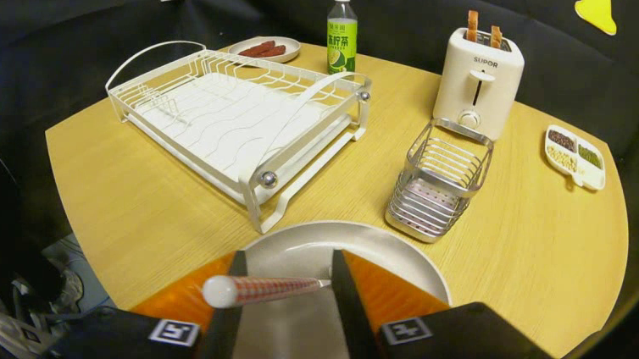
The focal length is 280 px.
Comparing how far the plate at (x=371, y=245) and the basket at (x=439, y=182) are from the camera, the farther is the plate.
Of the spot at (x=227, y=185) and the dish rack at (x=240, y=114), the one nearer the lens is the spot at (x=227, y=185).
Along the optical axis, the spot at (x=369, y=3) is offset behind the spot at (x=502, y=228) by 311 mm.
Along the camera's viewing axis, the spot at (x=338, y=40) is 454 mm out.
